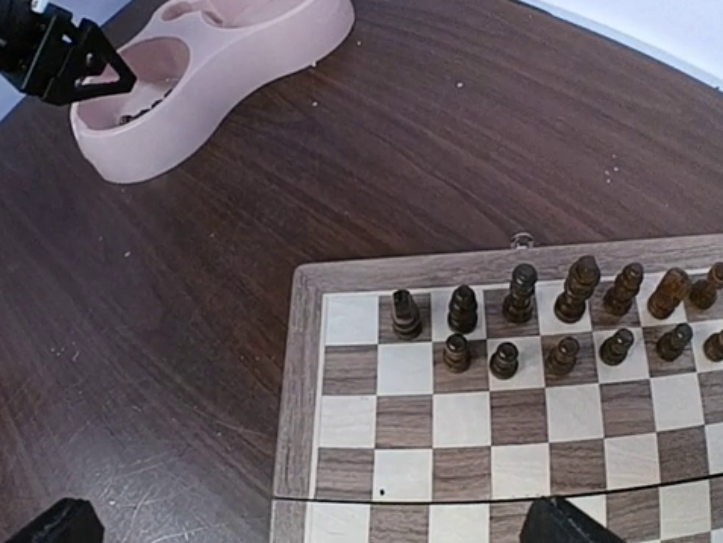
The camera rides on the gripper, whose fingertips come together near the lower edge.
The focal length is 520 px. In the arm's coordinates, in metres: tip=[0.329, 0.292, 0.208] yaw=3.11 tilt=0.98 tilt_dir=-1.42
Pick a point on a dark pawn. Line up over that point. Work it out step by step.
Dark pawn: at (719, 343)
Going straight down, the gripper lands at: (403, 538)
Gap right in the image ≈ 0.184 m
Gap up in the image ≈ 0.070 m
Image right, in the arm's axes = (cos(yaw), sin(yaw)) = (cos(3.11), sin(3.11)) = (-1.000, 0.032)
Image up, in the arm's axes = (-sin(yaw), cos(yaw)) = (-0.032, -1.000)
Move = gap right × image right + gap up × image up = 0.184 × (-1.000, 0.032) + 0.070 × (-0.032, -1.000) = (-0.186, -0.064) m
New position = tip + move = (0.329, 0.292) + (-0.186, -0.064) = (0.143, 0.228) m
Distance to move = √((-0.186)² + (-0.064)²) = 0.197 m
Lined up before the move (within 0.02 m)? 0.197 ≥ 0.02, so no
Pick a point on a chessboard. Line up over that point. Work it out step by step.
Chessboard: at (393, 440)
Going straight down, the gripper lands at: (403, 538)
Gap right in the image ≈ -0.003 m
Gap up in the image ≈ 0.052 m
Image right, in the arm's axes = (cos(yaw), sin(yaw)) = (cos(3.11), sin(3.11)) = (-1.000, 0.032)
Image up, in the arm's axes = (-sin(yaw), cos(yaw)) = (-0.032, -1.000)
Move = gap right × image right + gap up × image up = -0.003 × (-1.000, 0.032) + 0.052 × (-0.032, -1.000) = (0.001, -0.052) m
New position = tip + move = (0.329, 0.292) + (0.001, -0.052) = (0.330, 0.240) m
Distance to move = √(0.001² + (-0.052)²) = 0.052 m
Lined up before the move (within 0.02 m)? 0.052 ≥ 0.02, so no
